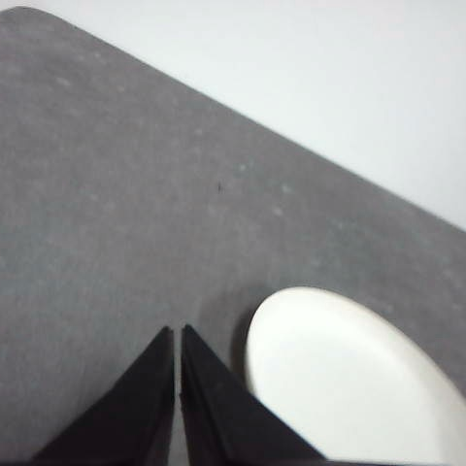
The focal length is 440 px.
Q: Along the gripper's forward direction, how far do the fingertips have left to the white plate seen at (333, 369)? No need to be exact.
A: 176 millimeters.
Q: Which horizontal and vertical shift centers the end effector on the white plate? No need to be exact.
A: 118 millimeters right and 145 millimeters down.
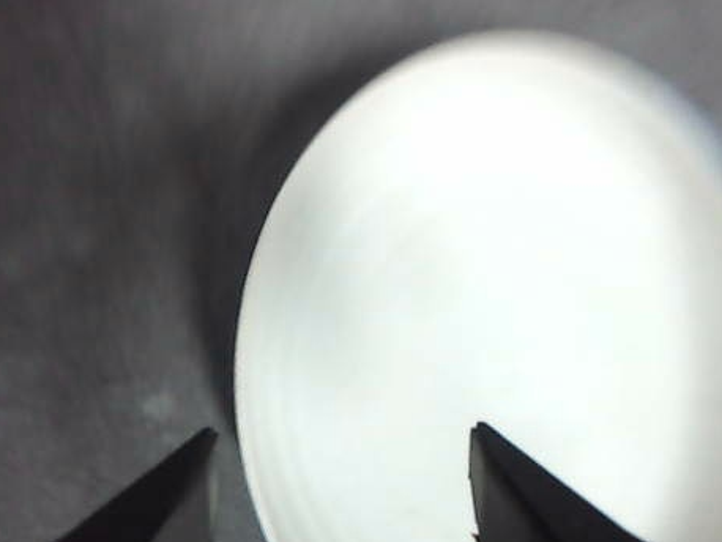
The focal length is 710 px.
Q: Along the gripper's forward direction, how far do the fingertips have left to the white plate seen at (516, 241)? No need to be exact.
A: 140 millimeters.
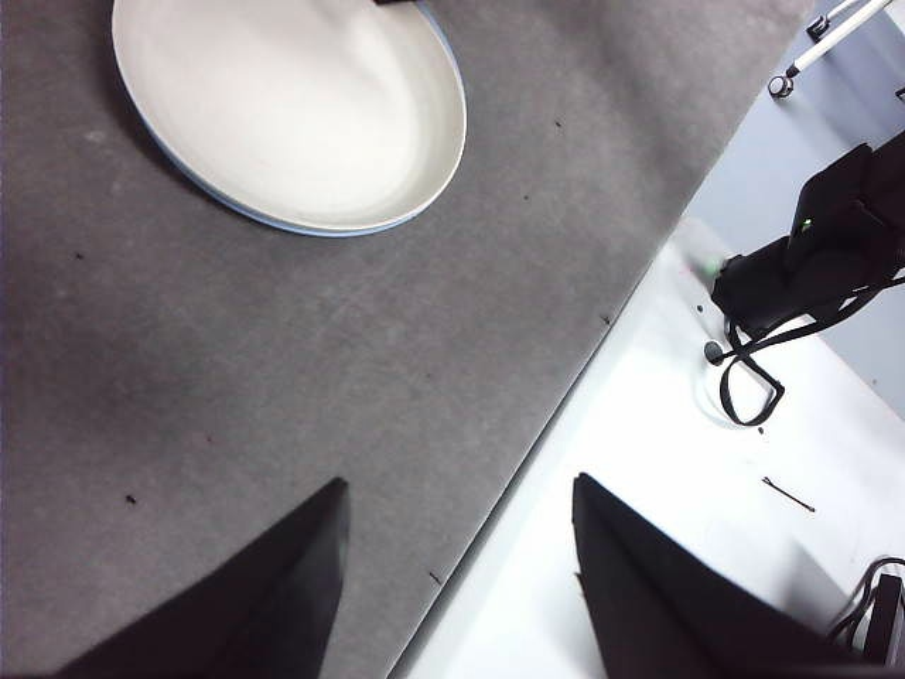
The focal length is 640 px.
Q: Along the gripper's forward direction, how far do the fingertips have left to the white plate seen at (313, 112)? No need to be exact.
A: 323 millimeters.
